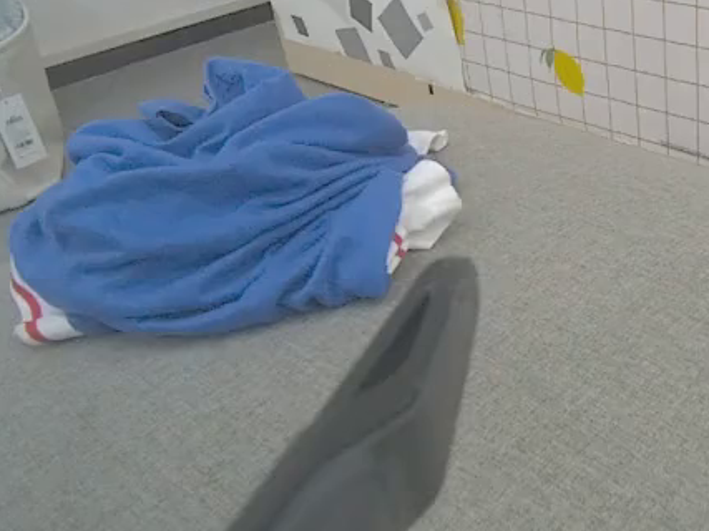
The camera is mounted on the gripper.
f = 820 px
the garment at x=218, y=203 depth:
36.2 cm
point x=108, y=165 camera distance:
40.0 cm
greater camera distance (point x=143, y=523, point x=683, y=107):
point x=683, y=107
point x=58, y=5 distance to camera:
185.2 cm
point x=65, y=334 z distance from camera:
40.6 cm
